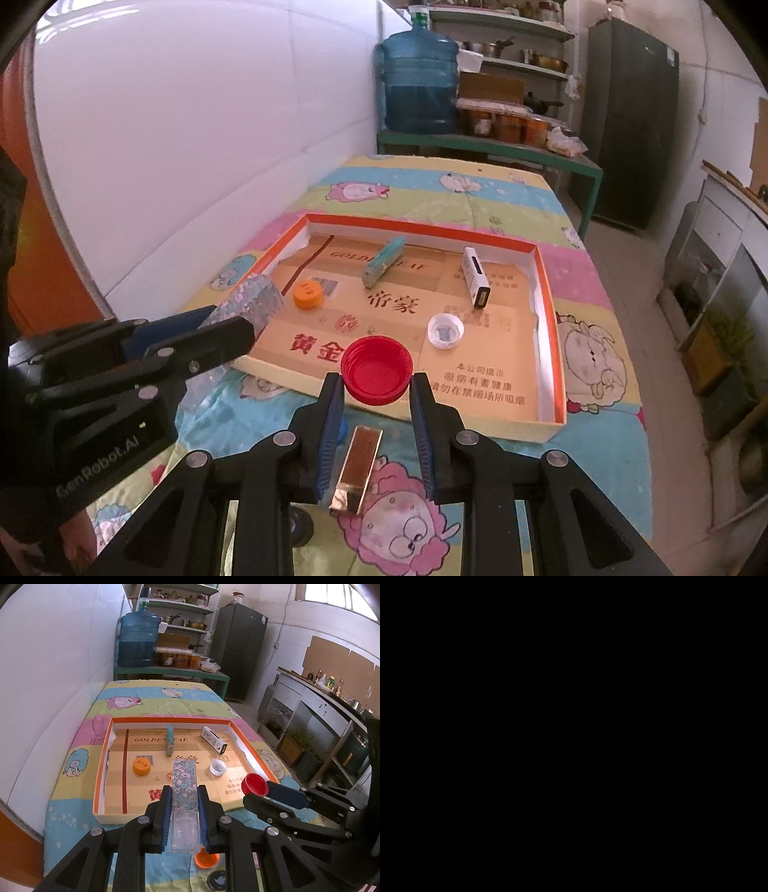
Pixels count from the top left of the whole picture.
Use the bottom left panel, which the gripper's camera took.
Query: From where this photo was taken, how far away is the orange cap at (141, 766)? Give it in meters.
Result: 0.237 meters
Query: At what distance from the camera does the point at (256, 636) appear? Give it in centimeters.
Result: 168.8 centimeters
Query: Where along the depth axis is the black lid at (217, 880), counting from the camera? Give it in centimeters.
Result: 12.1 centimeters
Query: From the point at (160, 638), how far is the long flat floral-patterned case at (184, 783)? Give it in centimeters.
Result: 110.5 centimeters
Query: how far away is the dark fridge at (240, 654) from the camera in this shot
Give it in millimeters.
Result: 1842 millimeters
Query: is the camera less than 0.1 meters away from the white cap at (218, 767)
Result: No
